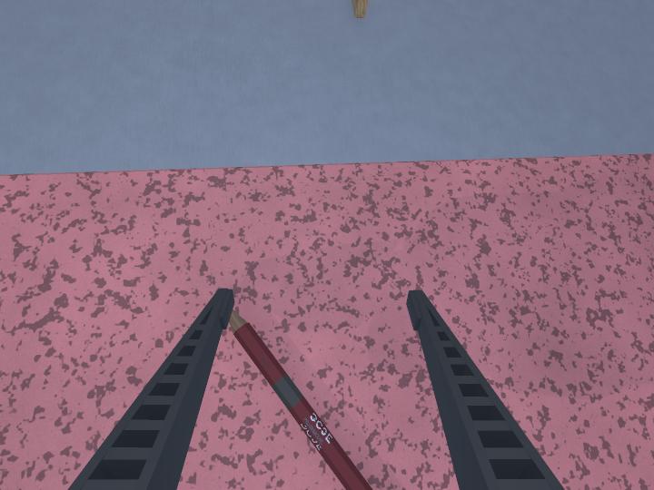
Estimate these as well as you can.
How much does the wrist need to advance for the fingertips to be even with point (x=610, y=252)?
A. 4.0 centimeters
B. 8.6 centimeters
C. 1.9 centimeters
A. 4.0 centimeters
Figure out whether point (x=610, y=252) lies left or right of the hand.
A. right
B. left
A. right
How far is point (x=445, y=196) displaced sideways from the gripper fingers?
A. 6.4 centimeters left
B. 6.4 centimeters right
B. 6.4 centimeters right
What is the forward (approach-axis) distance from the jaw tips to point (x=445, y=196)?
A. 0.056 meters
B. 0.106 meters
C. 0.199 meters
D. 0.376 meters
A. 0.056 meters
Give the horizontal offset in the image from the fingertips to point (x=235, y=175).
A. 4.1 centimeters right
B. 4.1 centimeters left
B. 4.1 centimeters left
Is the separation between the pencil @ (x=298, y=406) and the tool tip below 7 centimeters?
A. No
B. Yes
B. Yes
